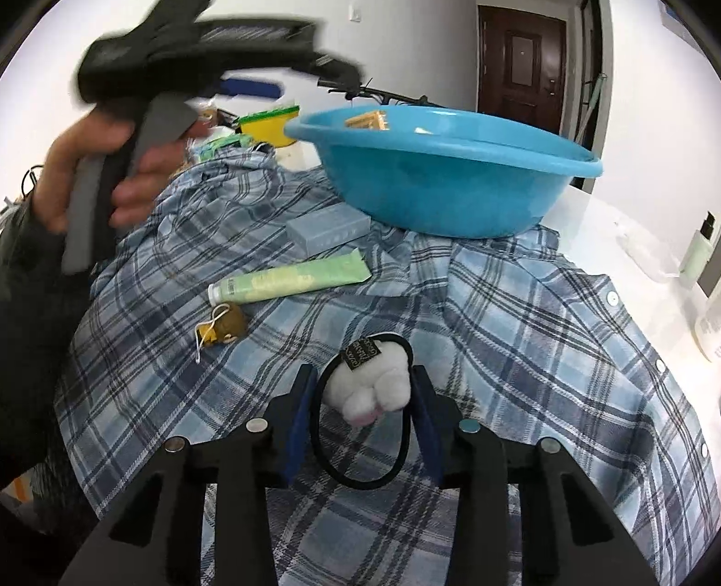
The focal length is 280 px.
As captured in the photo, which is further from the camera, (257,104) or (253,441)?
(257,104)

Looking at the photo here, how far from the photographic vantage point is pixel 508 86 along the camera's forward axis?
261.6 cm

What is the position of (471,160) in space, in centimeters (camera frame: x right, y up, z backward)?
(7.0, 8.4, -15.5)

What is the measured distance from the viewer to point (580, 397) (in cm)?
12.4

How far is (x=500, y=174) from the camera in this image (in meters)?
0.160

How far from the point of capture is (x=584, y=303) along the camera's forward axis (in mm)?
178

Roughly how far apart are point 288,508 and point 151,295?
0.224 meters

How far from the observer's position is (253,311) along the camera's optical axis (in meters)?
0.192

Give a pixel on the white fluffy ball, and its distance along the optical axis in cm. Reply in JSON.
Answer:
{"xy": [376, 390], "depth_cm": 9.7}

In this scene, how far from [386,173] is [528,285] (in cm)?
13.4

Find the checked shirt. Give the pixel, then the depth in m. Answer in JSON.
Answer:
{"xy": [521, 342], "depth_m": 0.160}

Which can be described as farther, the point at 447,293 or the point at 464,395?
the point at 447,293

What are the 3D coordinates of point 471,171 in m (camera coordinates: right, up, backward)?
(0.073, 0.080, -0.163)

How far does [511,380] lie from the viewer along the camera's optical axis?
0.142m

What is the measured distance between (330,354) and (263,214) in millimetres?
218

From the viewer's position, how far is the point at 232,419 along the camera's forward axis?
134 mm

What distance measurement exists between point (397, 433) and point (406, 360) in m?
0.042

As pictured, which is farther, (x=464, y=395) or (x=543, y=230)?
(x=543, y=230)

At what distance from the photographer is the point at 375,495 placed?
0.323ft

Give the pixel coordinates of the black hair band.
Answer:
(360, 470)
